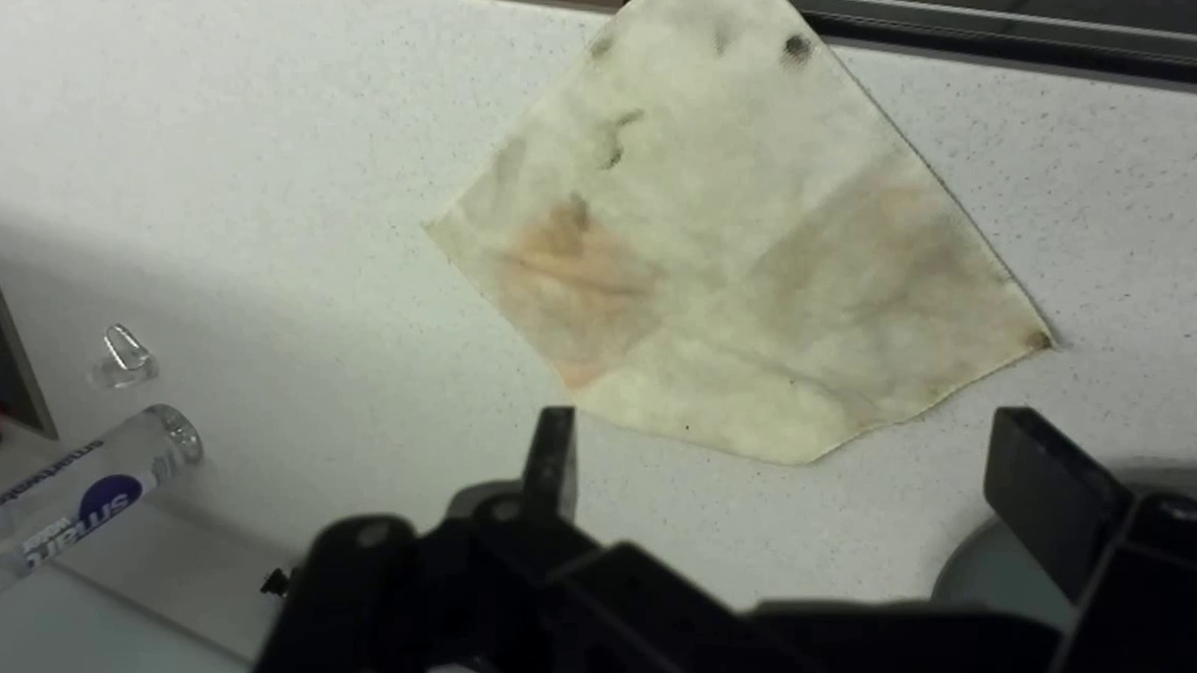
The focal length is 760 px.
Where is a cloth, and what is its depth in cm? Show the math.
Location: (732, 206)
Endpoints: (569, 69), (873, 431)
Size in pixels = √((873 - 569)² + (431 - 69)²) = 473 px
Actual size ≈ 28.7 cm
Depth = focal length × actual size / size in pixels = 760 × 28.7 / 473 = 46.1 cm
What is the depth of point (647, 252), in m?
0.48
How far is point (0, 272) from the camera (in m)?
0.81
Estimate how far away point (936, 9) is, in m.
0.37
